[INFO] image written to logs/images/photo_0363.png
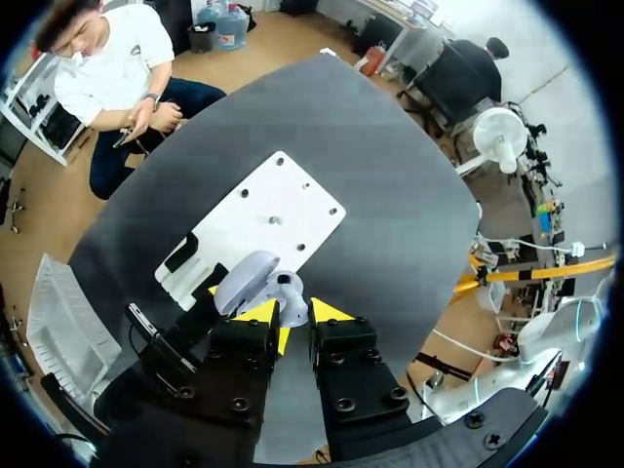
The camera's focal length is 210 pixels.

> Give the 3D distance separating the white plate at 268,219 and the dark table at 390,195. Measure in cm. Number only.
24.3
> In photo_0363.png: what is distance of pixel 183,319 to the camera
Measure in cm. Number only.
11.5
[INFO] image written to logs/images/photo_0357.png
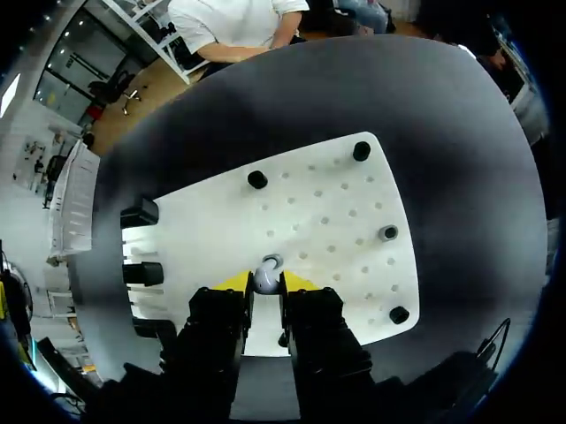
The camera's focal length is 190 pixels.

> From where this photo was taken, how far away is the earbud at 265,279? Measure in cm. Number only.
8.7
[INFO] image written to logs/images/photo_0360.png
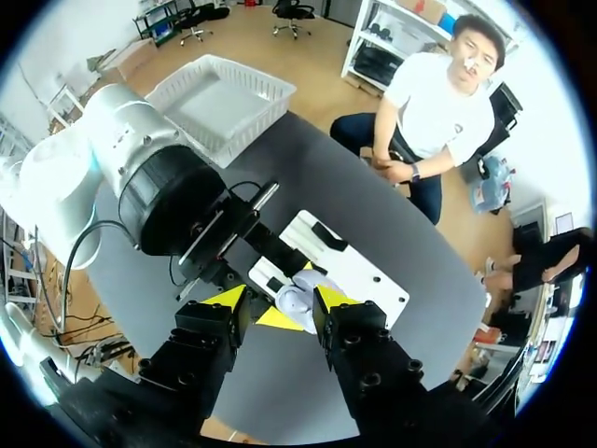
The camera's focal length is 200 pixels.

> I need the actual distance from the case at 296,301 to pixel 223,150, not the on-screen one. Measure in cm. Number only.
29.3
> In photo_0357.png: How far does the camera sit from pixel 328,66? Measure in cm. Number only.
16.1
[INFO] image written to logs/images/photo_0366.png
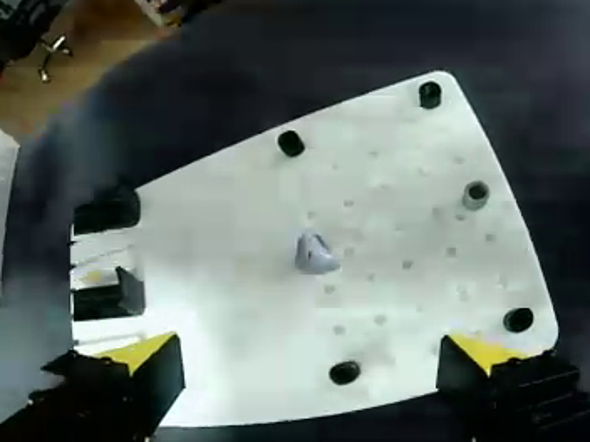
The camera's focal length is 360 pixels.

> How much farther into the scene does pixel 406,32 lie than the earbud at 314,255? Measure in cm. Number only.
6.4
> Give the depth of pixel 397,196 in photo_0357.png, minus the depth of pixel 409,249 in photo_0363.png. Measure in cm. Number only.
-25.7
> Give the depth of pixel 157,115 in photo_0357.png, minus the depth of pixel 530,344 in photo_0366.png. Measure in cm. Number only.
10.8
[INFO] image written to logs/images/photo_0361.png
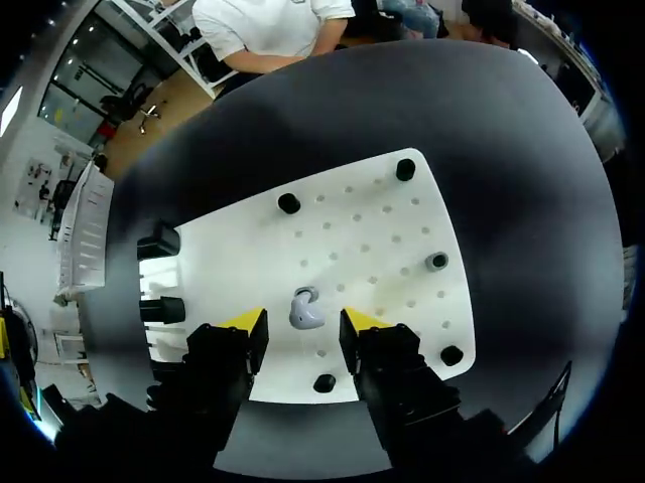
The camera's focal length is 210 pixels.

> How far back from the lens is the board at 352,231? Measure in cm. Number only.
13.1
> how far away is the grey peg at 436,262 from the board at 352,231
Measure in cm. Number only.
5.5
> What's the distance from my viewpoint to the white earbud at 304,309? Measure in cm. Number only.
9.8
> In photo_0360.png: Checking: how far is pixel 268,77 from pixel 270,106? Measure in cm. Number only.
11.3
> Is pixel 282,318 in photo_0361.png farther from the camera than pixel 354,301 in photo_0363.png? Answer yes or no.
no
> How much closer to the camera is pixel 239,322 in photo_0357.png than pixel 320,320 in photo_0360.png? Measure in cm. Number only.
2.5
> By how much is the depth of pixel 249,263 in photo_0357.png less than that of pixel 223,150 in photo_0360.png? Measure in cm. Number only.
20.0
